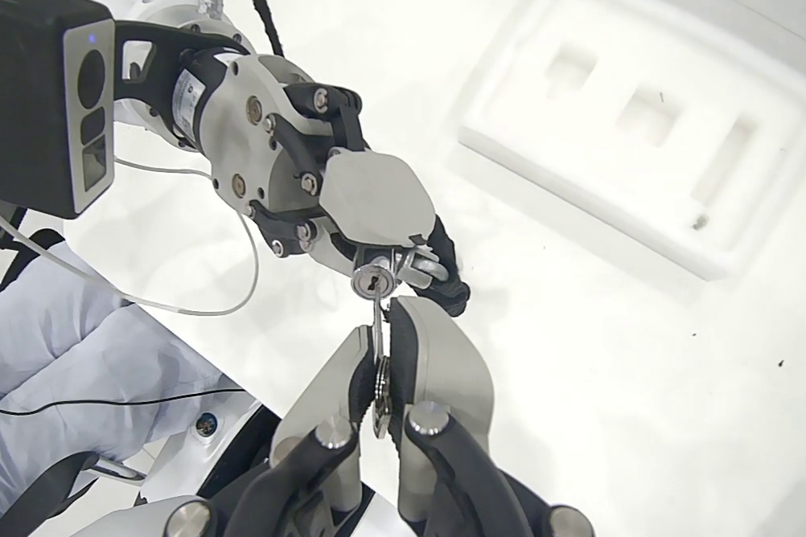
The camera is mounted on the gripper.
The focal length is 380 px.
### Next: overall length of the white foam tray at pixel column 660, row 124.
Around 31.3 cm long.

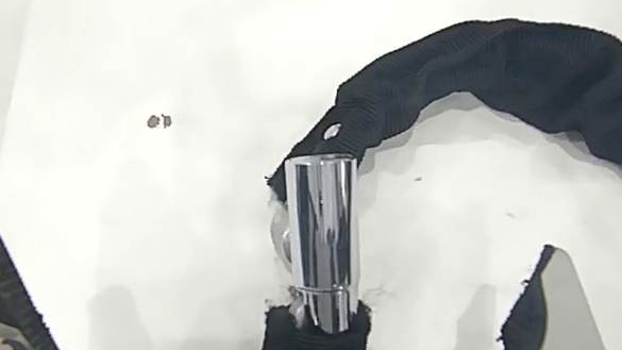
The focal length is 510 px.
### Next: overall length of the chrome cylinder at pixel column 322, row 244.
Around 4.5 cm long.

